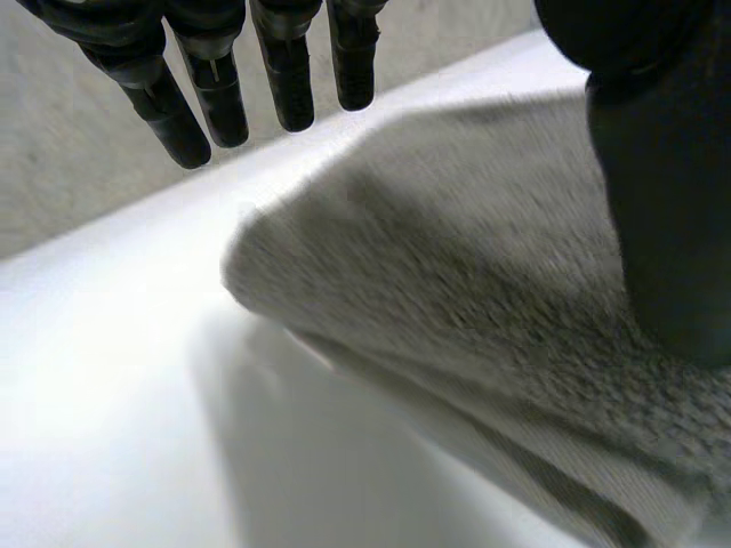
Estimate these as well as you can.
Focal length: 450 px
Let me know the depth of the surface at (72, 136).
56.4 cm.
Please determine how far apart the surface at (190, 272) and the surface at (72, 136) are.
34.2 cm.
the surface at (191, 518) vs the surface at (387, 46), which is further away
The surface at (387, 46).
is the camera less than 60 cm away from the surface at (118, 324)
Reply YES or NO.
YES.
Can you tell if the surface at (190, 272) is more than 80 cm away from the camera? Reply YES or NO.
NO.
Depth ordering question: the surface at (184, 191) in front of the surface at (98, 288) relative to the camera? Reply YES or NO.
NO.
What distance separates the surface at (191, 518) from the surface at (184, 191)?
47.0 cm.
